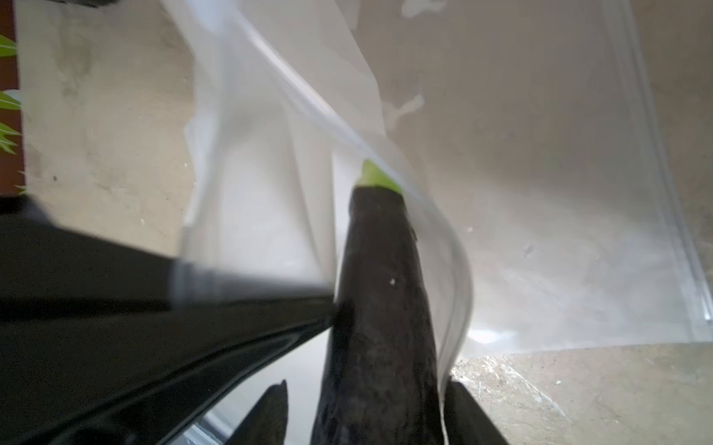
Check which of pixel (642, 99) and pixel (498, 334) is farther from the camera. Use a full sentence.
=> Of pixel (642, 99) and pixel (498, 334), the more remote from the camera is pixel (498, 334).
Depth of pixel (36, 121) from the viewer? [millimetres] Tell me briefly.
=> The distance between the lens and pixel (36, 121) is 424 mm.
Quick one: depth of pixel (409, 131)? [millimetres] Tell me briefly.
=> Looking through the camera, pixel (409, 131) is about 209 mm away.
In this picture, how far from the camera is pixel (517, 375)? [millimetres] Tell me briefly.
=> Pixel (517, 375) appears at a camera distance of 197 mm.
distance camera pixel (388, 22)
[millimetres] Tell me briefly.
=> The scene depth at pixel (388, 22) is 206 mm.
Along the viewing direction, how far away is pixel (451, 63)? [millimetres] Tell me briefly.
=> The camera sees pixel (451, 63) at a depth of 193 mm.
How far from pixel (388, 22) is pixel (36, 121)? [millimetres] Tell me briefly.
=> distance from pixel (36, 121) to pixel (388, 22) is roughly 521 mm
If you stretched a string from pixel (517, 375) straight to pixel (451, 63), how long would it be? [millimetres] Tell me briefly.
=> Pixel (517, 375) and pixel (451, 63) are 202 mm apart.
